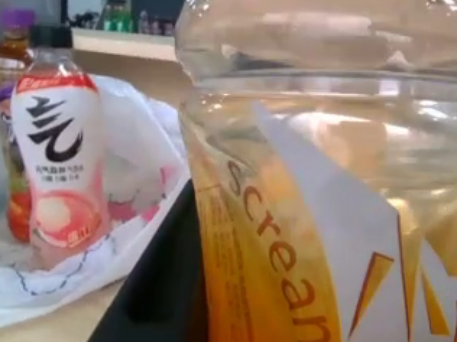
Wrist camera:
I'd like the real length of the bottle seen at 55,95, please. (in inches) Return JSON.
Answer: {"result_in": 7.2}
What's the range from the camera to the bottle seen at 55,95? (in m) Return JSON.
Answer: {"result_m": 0.362}
